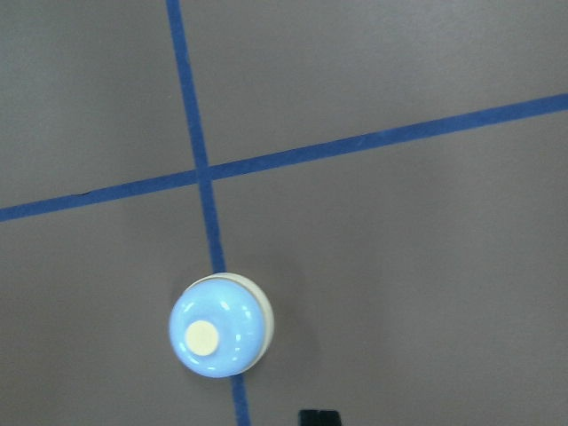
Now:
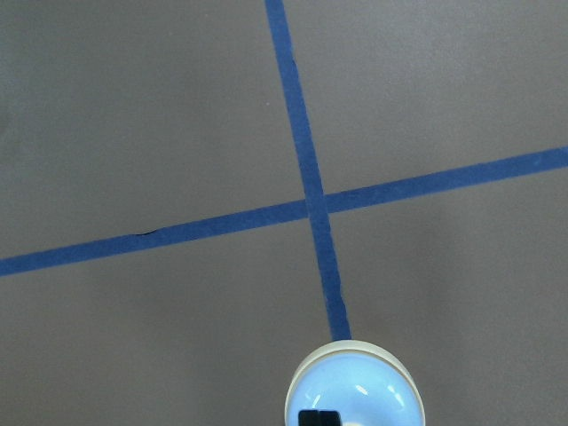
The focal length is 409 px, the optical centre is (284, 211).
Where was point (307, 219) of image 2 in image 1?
[196, 184]
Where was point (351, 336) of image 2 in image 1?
[226, 270]
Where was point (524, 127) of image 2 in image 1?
[352, 116]
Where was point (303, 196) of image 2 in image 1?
[193, 167]
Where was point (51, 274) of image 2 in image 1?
[15, 224]
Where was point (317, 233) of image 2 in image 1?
[203, 195]
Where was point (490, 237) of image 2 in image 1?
[324, 198]
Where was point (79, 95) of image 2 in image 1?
[33, 88]
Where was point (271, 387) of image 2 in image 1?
[169, 306]
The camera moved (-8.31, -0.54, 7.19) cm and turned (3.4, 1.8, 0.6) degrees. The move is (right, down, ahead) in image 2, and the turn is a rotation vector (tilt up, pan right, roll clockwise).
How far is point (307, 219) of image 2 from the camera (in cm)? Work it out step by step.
In image 1: (196, 184)
Lens distortion: small
With the camera's turn undone = (196, 184) rotated by (-3.4, -1.8, -0.6) degrees = (183, 209)
Disparity in x = 183 − 307 = -124 px
Pixels from centre = 183 − 284 = -101 px
Depth = (focal length × move right − pixels from centre × move ahead) / disparity = (409 × (-8.31) − (-101) × 7.19) / (-124) = (-3398.79 − (-726.19)) / (-124) = -2672.6 / (-124) = 21.6 cm
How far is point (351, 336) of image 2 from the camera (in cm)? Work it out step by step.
In image 1: (226, 270)
Lens distortion: small
With the camera's turn undone = (226, 270) rotated by (-3.4, -1.8, -0.6) degrees = (213, 296)
Disparity in x = 213 − 351 = -138 px
Pixels from centre = 213 − 284 = -71 px
Depth = (focal length × move right − pixels from centre × move ahead) / disparity = (409 × (-8.31) − (-71) × 7.19) / (-138) = (-3398.79 − (-510.49)) / (-138) = -2888.3 / (-138) = 20.9 cm
